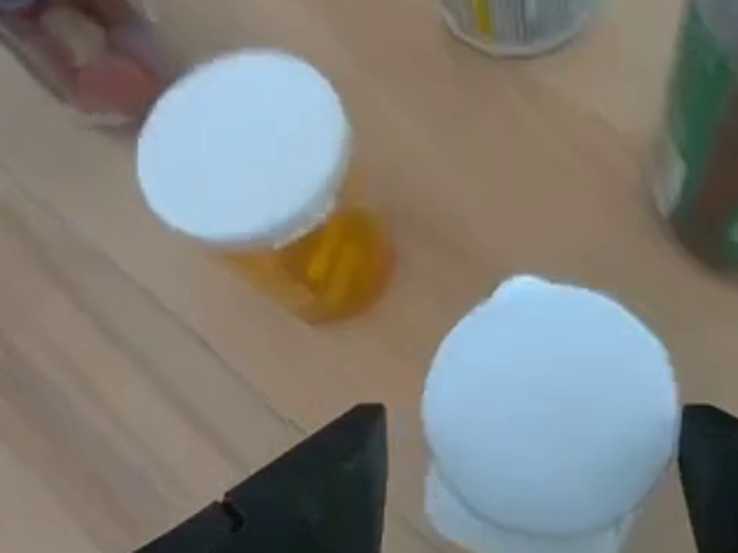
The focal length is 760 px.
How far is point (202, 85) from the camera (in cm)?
16.6
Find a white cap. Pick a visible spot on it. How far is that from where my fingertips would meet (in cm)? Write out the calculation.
Where the fingertips would meet: pixel (542, 432), depth: about 10.9 cm
White cap: pixel (244, 141), depth: about 16.1 cm
Ahead = object depth - fingertip depth = 16.1 - 10.9 = 5.2 cm
Right of the fingertips: about -5.8 cm
Down from the fingertips: about -5.3 cm
Total distance = sqrt(ahead^2 + right^2 + down^2) = sqrt(5.2^2 + (-5.8)^2 + (-5.3)^2) = 9.4 cm
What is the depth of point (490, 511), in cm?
11.3
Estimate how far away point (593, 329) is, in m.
0.120
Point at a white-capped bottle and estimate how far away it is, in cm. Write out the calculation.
Pixel: (551, 392)
Edge pixels: (431, 366), (652, 484)
Size in the image = sqrt((652 - 431)^2 + (484 - 366)^2) = 251 px
Real size: about 3.8 cm
Depth = focal length * real size / size in the image = 760 * 3.8 / 251 = 11.5 cm
